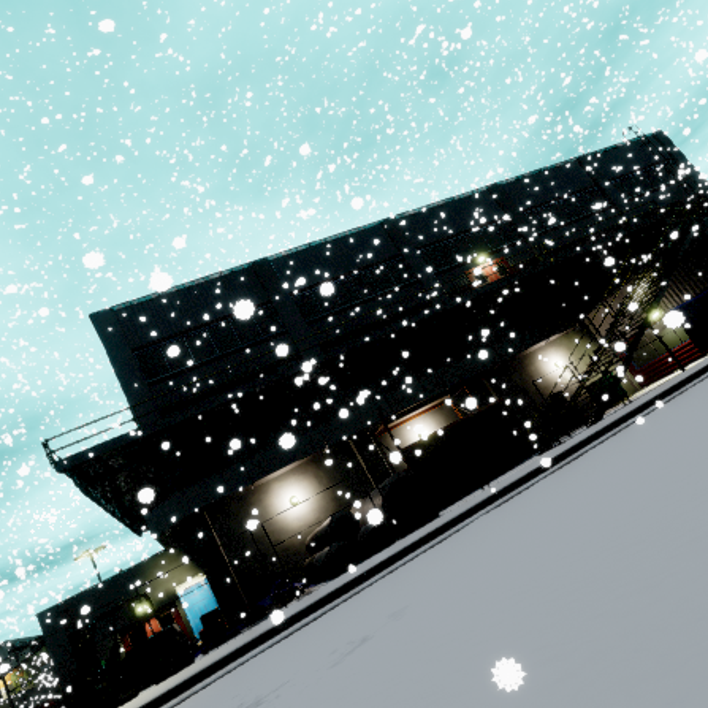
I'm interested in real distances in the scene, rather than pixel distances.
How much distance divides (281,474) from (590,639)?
66.5ft

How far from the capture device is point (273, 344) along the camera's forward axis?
73.1ft

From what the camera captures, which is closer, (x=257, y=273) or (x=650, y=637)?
(x=650, y=637)

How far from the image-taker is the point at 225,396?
19460 millimetres

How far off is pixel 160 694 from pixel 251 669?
2193 millimetres

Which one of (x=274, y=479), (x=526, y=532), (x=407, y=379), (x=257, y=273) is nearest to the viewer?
(x=526, y=532)

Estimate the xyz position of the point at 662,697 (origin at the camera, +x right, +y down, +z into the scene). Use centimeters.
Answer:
(106, 119, 169)

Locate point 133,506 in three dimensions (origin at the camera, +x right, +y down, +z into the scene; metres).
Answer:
(-12.04, 8.35, 26.64)

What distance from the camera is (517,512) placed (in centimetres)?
830

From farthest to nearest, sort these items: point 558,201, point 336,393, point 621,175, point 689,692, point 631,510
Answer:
1. point 621,175
2. point 558,201
3. point 336,393
4. point 631,510
5. point 689,692

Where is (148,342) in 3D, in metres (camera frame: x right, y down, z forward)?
(-9.54, -0.42, 23.16)

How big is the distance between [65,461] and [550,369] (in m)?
23.2

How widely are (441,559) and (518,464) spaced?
15.3 meters

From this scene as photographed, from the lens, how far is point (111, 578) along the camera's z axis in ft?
82.8

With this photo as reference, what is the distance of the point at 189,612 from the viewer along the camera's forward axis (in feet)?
77.5

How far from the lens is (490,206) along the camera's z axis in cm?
3214

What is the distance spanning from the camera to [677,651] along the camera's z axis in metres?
1.92

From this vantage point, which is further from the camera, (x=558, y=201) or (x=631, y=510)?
(x=558, y=201)

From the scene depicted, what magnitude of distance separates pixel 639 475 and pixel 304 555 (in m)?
17.1

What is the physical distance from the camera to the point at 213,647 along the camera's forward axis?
1341 centimetres

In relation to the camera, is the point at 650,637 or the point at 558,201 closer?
the point at 650,637

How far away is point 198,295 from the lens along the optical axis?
24.9 meters

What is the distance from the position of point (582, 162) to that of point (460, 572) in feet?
119
